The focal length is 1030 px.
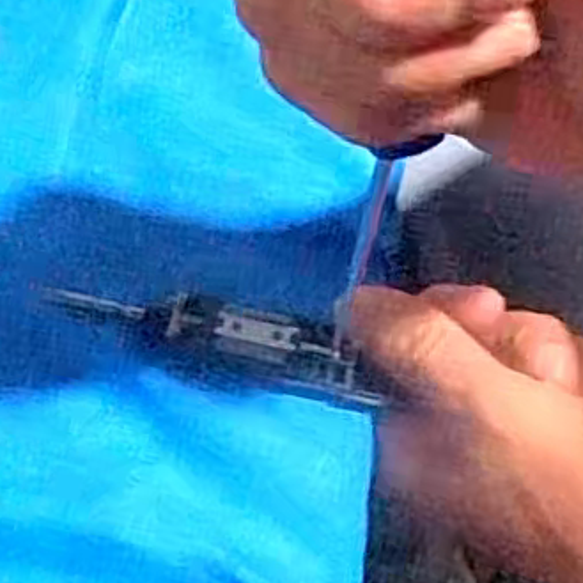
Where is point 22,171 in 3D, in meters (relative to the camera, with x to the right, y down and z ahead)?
(-0.088, -0.040, 0.330)

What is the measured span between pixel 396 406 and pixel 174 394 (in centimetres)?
6.5

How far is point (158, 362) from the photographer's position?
305 mm

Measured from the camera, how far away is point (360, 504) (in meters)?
0.304

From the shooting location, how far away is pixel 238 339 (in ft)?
0.998

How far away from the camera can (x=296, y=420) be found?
30.4cm

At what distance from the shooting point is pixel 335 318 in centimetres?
31.1

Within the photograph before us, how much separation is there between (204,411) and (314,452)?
34 millimetres

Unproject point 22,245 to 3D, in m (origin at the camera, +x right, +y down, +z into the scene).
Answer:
(-0.085, -0.015, 0.318)

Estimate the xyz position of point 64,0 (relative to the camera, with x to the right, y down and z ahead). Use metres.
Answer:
(-0.082, -0.105, 0.363)

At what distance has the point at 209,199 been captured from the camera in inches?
13.16

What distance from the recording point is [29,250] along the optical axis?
318 mm

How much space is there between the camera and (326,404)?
308 millimetres

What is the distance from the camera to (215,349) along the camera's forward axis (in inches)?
11.99
